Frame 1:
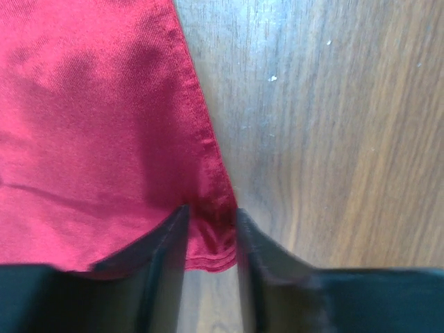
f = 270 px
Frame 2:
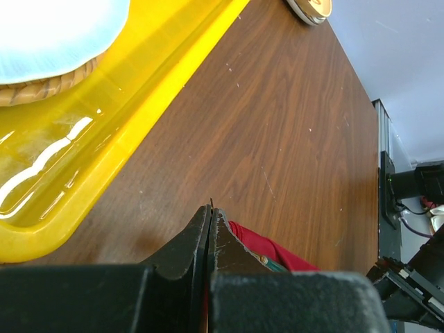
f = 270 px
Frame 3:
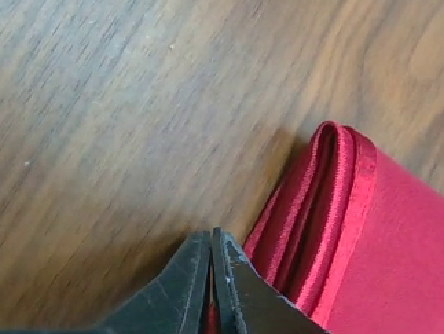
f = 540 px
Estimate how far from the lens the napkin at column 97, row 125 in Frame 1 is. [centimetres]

12.5

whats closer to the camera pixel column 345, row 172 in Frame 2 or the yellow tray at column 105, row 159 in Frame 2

yellow tray at column 105, row 159 in Frame 2

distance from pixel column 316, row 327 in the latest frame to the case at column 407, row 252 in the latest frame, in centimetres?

9.4

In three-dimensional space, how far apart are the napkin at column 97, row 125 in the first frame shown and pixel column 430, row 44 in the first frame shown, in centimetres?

16.9

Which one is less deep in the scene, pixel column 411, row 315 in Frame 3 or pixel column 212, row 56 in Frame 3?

pixel column 212, row 56 in Frame 3

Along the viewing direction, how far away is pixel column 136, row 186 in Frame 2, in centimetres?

19.8

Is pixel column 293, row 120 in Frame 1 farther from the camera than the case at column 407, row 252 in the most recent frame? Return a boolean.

false

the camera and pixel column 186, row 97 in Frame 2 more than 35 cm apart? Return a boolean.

false

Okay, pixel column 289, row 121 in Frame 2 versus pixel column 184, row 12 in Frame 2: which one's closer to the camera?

pixel column 184, row 12 in Frame 2

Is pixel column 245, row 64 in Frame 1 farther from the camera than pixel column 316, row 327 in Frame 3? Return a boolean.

true

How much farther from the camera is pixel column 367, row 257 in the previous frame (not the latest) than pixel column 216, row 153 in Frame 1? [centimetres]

33.8

